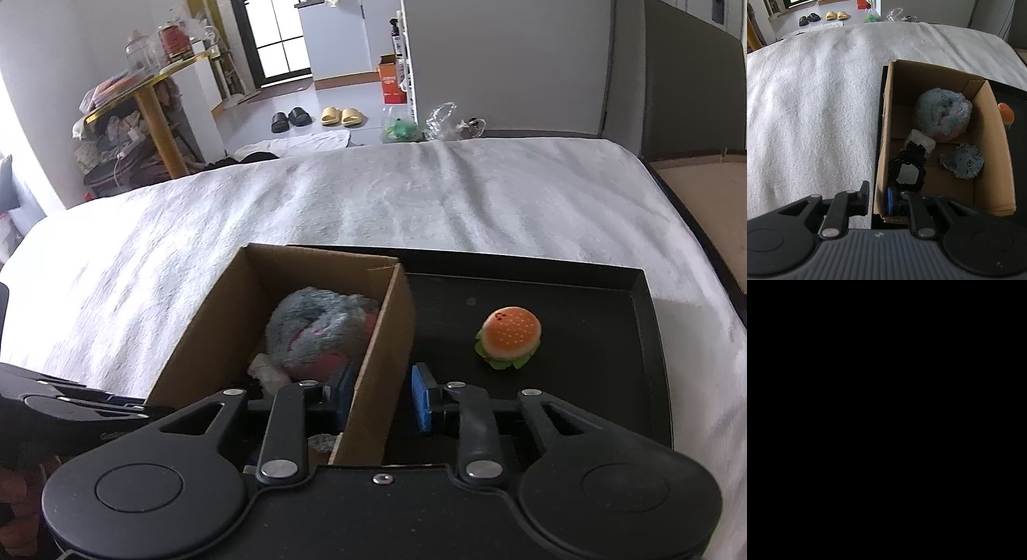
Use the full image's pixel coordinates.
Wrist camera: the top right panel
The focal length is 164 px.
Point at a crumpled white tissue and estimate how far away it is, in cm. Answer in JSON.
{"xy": [921, 140], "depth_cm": 19.6}
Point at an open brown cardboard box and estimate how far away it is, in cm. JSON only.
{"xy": [990, 140], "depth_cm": 17.4}
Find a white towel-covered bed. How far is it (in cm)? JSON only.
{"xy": [792, 113], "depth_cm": 27.3}
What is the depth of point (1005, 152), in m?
0.143
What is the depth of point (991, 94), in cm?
16.9
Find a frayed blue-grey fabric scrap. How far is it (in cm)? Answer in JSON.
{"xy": [963, 162], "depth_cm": 19.4}
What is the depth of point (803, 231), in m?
0.057
